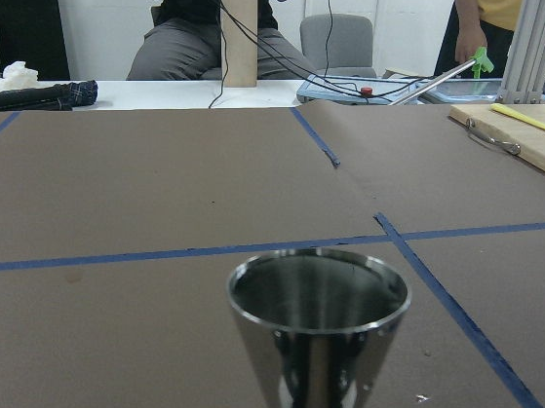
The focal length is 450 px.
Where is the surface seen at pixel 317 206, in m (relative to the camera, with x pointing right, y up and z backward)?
(0.042, -0.003, -0.420)

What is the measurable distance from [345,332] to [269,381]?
0.04 metres

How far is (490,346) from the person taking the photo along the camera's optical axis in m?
0.27

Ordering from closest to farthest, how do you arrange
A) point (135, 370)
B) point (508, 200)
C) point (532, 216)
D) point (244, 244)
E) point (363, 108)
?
1. point (135, 370)
2. point (244, 244)
3. point (532, 216)
4. point (508, 200)
5. point (363, 108)

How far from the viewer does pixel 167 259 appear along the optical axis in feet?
1.11

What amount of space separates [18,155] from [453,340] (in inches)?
19.06

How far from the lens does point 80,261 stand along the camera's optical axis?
1.092ft

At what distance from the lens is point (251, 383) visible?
239mm

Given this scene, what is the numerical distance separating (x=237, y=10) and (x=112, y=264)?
3.415 ft

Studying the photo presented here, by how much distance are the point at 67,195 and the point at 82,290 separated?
15.6 cm

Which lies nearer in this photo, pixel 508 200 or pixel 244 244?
pixel 244 244

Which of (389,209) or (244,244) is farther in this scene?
(389,209)

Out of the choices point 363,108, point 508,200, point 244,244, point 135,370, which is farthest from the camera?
point 363,108

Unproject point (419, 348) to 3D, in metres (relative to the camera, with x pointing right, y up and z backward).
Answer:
(0.086, -0.084, -0.264)

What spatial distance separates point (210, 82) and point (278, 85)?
0.20 metres

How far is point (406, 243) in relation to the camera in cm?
36.6

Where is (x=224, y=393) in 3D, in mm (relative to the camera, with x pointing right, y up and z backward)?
(-24, -97, -233)

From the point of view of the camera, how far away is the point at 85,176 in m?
0.47

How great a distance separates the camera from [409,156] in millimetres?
545

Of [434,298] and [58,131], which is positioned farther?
[58,131]

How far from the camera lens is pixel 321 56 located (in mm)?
2167

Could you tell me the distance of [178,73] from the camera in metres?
1.41

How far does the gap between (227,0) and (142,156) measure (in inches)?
32.46
